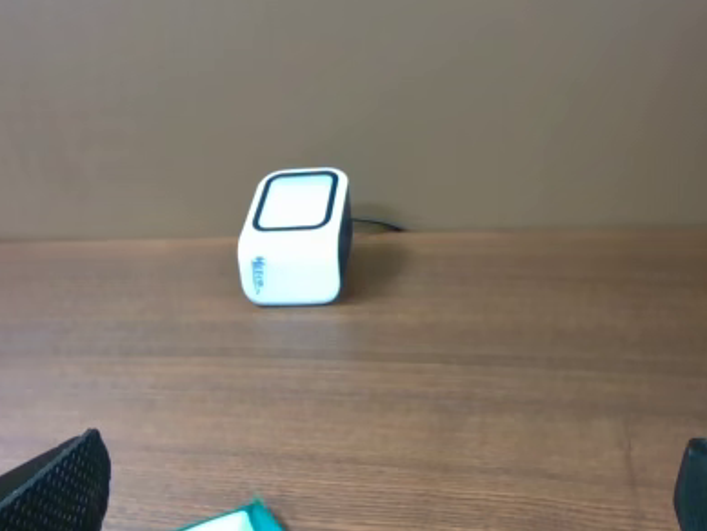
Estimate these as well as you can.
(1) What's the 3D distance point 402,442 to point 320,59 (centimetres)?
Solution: 37.9 centimeters
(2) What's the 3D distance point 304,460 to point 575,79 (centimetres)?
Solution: 41.0 centimeters
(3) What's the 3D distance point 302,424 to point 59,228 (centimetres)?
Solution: 50.4 centimeters
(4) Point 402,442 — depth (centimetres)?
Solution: 36.2 centimeters
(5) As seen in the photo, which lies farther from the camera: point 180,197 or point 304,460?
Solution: point 180,197
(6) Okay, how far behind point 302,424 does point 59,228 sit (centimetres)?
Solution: 35.4 centimeters
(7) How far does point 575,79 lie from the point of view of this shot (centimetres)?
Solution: 52.9 centimeters
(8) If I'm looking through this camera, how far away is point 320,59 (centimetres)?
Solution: 57.2 centimeters
